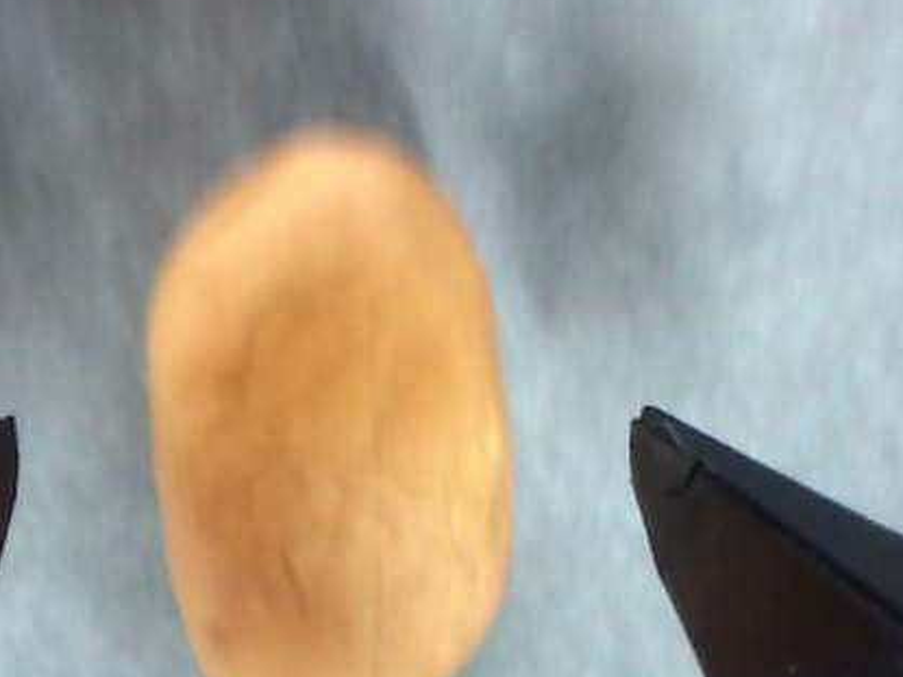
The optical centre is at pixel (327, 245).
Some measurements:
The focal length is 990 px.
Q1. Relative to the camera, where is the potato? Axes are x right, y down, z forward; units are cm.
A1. (0.1, 2.6, 13.5)

